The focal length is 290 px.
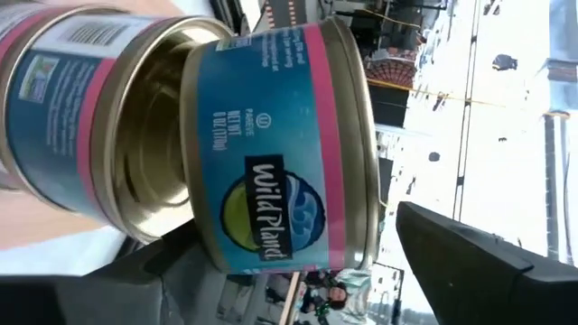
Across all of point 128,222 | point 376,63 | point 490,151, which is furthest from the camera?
point 376,63

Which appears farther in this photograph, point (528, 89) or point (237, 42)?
point (528, 89)

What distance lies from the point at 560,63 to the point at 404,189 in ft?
7.579

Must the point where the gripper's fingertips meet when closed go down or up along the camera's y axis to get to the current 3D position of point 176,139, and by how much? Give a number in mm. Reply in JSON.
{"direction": "up", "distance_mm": 26}

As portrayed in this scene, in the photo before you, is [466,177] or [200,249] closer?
[200,249]

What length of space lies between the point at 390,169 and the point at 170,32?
3360 millimetres

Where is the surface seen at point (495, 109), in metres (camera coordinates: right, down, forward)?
(2.590, -0.703, 3.716)

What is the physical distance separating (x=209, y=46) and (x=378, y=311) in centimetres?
421.9

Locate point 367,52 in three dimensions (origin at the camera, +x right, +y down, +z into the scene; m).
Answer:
(1.257, -1.929, 5.018)

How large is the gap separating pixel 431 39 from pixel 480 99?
1429 mm

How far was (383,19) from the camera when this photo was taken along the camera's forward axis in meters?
4.377

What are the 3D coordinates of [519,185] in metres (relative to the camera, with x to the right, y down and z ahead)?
(2.545, 0.241, 3.252)

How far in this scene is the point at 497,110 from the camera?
12.118 feet

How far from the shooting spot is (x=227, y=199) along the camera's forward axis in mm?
71

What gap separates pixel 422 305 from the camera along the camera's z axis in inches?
141.74

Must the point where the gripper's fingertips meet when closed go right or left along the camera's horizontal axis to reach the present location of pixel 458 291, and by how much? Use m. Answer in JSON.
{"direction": "right", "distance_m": 0.032}

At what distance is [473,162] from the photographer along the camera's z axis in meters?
3.730

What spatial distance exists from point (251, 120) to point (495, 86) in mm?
4693

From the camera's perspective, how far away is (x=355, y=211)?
7.3 centimetres

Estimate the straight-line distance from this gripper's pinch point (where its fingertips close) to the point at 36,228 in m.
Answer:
0.196

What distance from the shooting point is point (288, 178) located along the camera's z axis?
70mm

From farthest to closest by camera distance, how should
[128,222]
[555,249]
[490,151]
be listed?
[490,151] → [555,249] → [128,222]

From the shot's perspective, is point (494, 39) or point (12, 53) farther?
point (494, 39)

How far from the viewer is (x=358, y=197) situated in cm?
7.2

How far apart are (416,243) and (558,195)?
3.929 metres

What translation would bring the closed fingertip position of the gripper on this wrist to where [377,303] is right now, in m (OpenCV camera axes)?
(1.049, 1.775, 3.604)

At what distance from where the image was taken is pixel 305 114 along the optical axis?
0.227 ft
